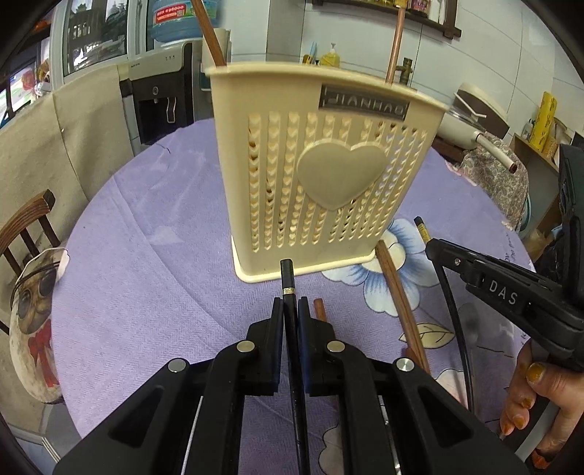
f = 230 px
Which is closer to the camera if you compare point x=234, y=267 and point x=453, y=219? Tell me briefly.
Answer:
Point x=234, y=267 is closer.
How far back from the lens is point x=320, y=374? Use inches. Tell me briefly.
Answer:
Estimated at 2.6 in.
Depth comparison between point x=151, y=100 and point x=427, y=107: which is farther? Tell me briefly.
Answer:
Point x=151, y=100 is more distant.
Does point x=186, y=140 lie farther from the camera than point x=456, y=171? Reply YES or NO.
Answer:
NO
